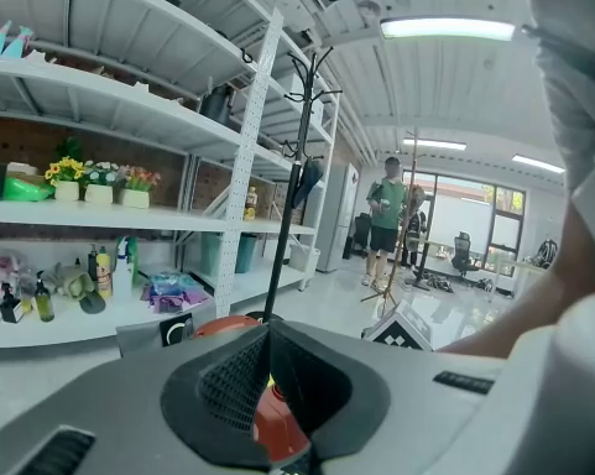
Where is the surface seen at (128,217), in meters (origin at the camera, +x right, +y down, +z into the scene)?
(-0.569, -0.071, 0.478)

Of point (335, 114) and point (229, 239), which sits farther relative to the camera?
point (335, 114)

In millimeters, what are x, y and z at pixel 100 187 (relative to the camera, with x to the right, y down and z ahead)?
(-802, -213, 508)

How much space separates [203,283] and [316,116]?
158.0 centimetres

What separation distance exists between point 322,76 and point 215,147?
1.98 m

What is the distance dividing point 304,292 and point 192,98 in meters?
1.91

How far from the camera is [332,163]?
3406 mm

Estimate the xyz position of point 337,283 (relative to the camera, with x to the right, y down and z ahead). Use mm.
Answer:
(493, 568, 2280)

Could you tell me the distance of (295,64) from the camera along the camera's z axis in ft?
2.61

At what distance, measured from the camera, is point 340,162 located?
3.77 metres

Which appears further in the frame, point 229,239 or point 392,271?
point 392,271

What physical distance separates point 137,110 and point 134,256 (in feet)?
2.41

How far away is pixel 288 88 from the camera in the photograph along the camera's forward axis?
3.676 feet

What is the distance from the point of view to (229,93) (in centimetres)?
71.8

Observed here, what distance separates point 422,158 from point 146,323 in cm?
622.0

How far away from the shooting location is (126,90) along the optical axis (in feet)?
1.16

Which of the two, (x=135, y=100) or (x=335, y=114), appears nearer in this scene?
(x=135, y=100)

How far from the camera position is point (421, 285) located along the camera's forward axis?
2924mm

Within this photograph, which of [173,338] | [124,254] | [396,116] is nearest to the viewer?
[173,338]

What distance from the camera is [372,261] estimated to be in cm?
266.3

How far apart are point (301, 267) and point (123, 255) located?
1474mm

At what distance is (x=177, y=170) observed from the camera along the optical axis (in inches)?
45.22

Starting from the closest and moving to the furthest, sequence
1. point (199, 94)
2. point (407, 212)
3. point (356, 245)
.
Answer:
point (199, 94), point (407, 212), point (356, 245)
